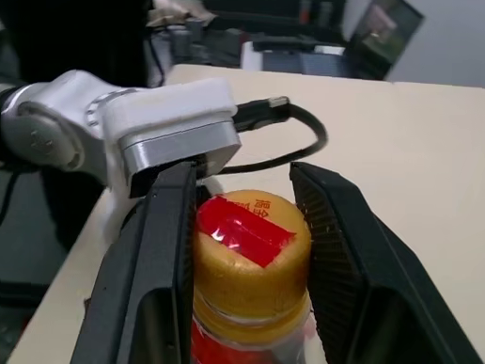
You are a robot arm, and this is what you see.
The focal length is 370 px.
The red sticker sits 0.080 meters from the camera.
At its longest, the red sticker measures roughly 0.021 meters.
